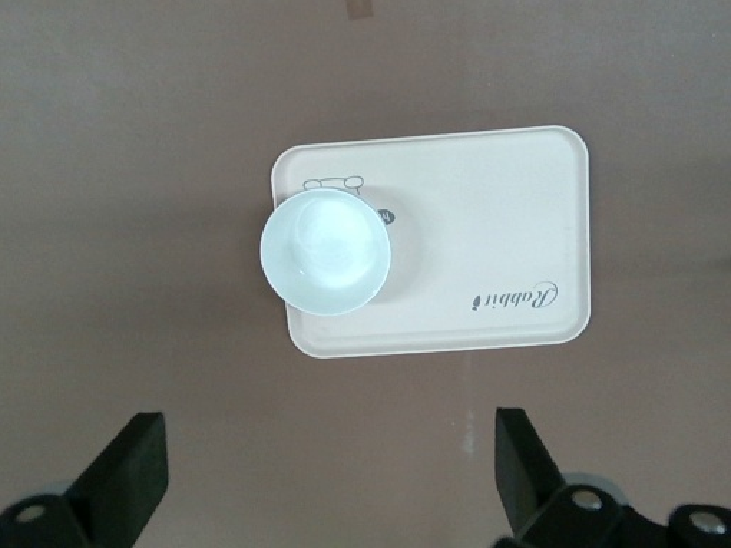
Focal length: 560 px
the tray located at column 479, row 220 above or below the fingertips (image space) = above
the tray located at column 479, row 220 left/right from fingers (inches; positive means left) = -5
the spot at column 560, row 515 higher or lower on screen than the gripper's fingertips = lower
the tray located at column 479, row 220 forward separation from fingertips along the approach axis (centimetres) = 39
